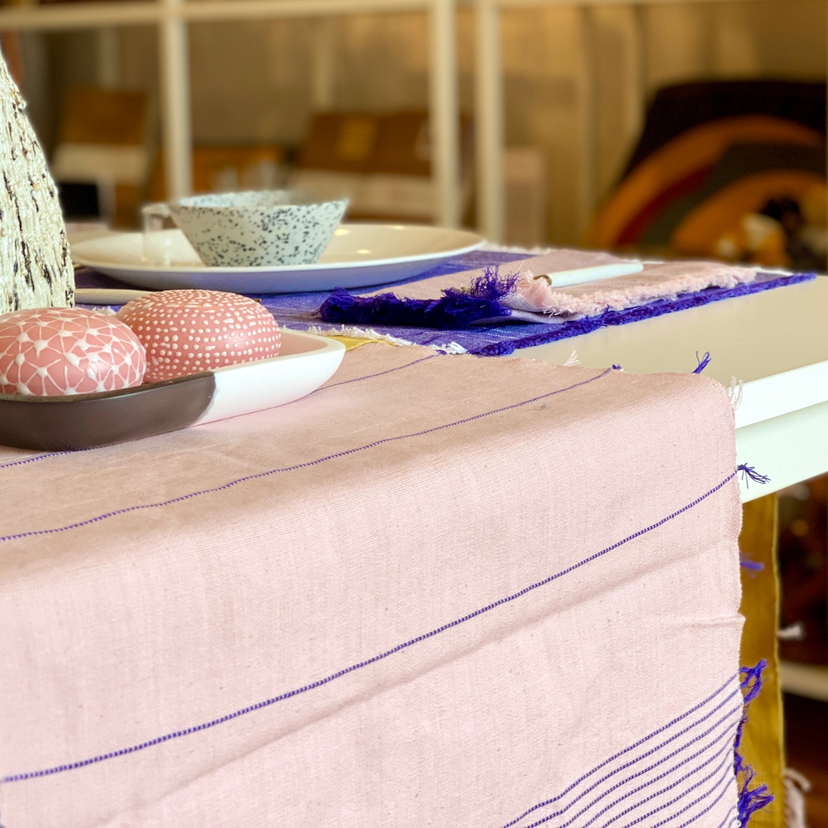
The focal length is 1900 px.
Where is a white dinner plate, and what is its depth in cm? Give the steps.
Location: (327, 274)
Edge pixels: (78, 264), (483, 241)
Size in the image = √((483 - 78)² + (264 - 241)²) = 406 px
Physical size ≈ 27.3 cm
Distance = focal length × physical size / size in the image = 1900 × 27.3 / 406 = 127.8 cm
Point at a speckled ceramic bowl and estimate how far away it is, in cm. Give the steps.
Location: (257, 228)
Edge pixels: (175, 223), (334, 229)
Size in the image = √((334 - 175)² + (229 - 223)²) = 159 px
Physical size ≈ 10.6 cm
Distance = focal length × physical size / size in the image = 1900 × 10.6 / 159 = 126.7 cm
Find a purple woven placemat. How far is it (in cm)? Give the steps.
Location: (478, 335)
Edge pixels: (80, 286), (811, 276)
Size in the image = √((811 - 80)² + (286 - 276)²) = 731 px
Physical size ≈ 43.8 cm
Distance = focal length × physical size / size in the image = 1900 × 43.8 / 731 = 113.8 cm
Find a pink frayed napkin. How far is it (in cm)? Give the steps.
Location: (585, 295)
Edge pixels: (366, 295), (753, 276)
Size in the image = √((753 - 366)² + (295 - 276)²) = 387 px
Physical size ≈ 24.6 cm
Distance = focal length × physical size / size in the image = 1900 × 24.6 / 387 = 120.8 cm
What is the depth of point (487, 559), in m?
0.861
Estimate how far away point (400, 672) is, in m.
0.838
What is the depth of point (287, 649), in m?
0.805
